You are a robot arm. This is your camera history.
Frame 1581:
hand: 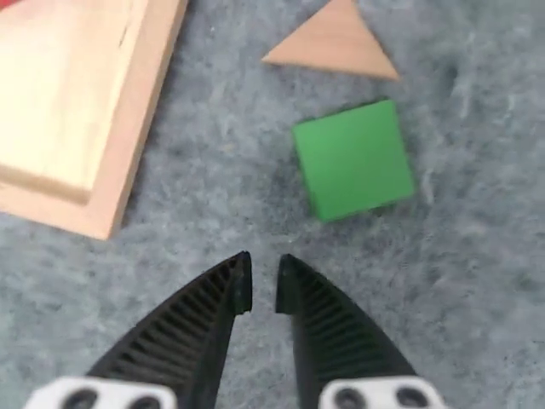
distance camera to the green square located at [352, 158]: 13.3 cm
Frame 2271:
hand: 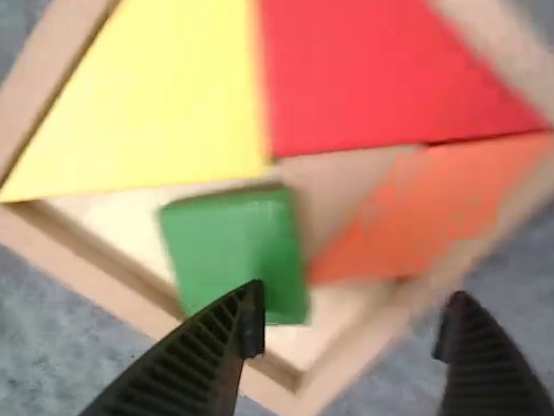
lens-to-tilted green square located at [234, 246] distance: 12.7 cm
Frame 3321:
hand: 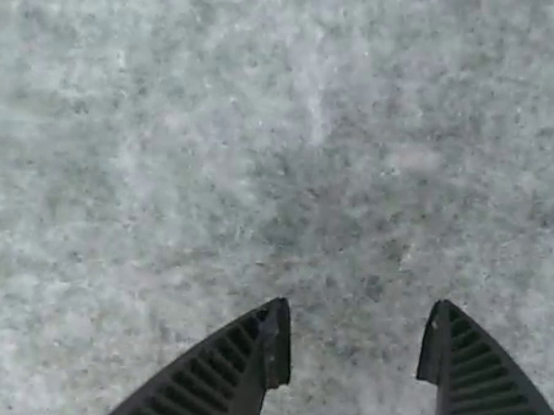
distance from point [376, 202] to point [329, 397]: 4.9 cm
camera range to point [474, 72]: 12.9 cm
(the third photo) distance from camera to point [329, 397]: 13.3 cm
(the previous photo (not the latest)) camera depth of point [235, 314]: 11.4 cm
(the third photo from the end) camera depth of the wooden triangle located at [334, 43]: 13.1 cm
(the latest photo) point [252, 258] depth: 13.2 cm
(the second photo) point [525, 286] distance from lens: 13.9 cm
